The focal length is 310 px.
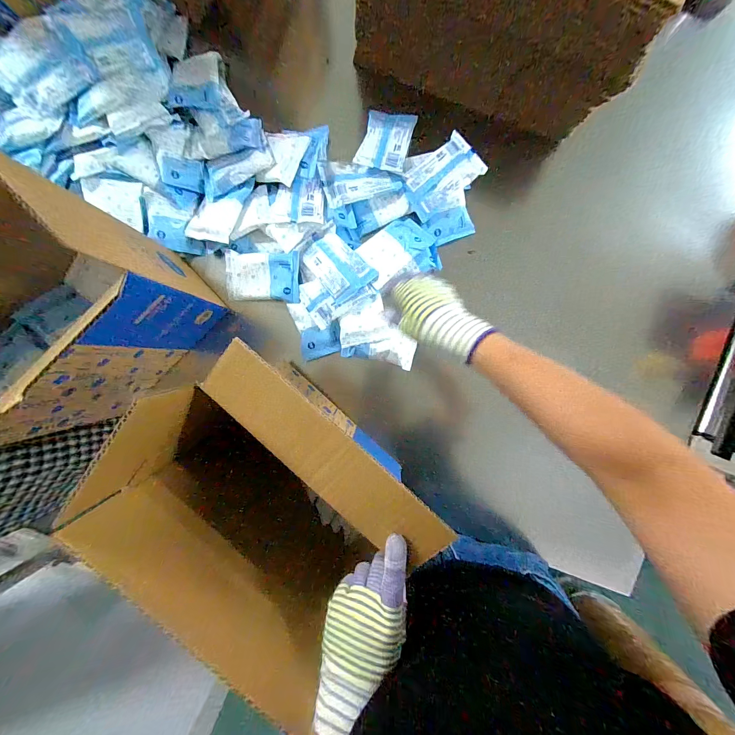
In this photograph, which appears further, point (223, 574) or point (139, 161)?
point (223, 574)

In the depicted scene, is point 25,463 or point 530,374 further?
point 25,463

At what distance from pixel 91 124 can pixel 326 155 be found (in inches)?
14.51

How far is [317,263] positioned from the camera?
53.0 centimetres

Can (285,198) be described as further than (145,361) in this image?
Yes

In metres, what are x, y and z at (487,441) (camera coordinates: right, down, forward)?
(0.308, 0.189, 0.805)

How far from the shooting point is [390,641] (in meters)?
0.278

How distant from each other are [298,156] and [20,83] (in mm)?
426

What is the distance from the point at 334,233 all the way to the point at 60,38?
50.2cm

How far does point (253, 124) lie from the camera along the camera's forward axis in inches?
21.75

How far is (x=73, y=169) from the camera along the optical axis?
515 millimetres

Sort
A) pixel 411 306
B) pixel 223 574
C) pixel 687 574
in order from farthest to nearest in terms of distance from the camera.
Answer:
pixel 223 574 > pixel 411 306 > pixel 687 574

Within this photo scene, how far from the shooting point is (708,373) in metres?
0.626

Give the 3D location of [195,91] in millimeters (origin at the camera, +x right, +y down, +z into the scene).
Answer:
(-302, -483, 549)

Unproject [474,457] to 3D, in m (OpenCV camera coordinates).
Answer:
(0.283, 0.237, 0.825)

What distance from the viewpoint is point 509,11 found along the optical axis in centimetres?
50.2

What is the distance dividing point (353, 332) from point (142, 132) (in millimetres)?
463

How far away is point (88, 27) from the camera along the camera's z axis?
496mm

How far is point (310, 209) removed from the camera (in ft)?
1.722

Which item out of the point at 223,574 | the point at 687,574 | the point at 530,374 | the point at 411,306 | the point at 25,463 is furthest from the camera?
the point at 223,574

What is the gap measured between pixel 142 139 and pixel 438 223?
50.4cm

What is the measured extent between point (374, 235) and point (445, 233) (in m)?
0.129

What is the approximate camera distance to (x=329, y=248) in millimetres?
521
